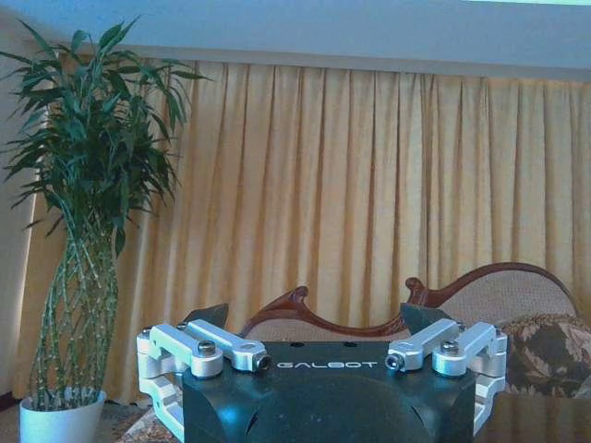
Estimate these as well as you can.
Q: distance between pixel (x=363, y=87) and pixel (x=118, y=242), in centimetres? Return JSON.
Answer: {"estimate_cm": 181}
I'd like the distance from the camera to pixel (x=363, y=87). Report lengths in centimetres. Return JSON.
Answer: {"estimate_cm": 245}
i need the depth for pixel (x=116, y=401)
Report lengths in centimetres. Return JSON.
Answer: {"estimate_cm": 225}
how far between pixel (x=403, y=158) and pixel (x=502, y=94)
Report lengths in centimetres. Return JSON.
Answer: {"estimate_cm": 85}
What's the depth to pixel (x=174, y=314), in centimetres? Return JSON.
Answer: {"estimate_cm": 229}
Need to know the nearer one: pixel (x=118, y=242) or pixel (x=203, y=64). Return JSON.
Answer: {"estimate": "pixel (x=118, y=242)"}
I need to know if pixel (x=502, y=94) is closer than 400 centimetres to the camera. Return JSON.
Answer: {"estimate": true}
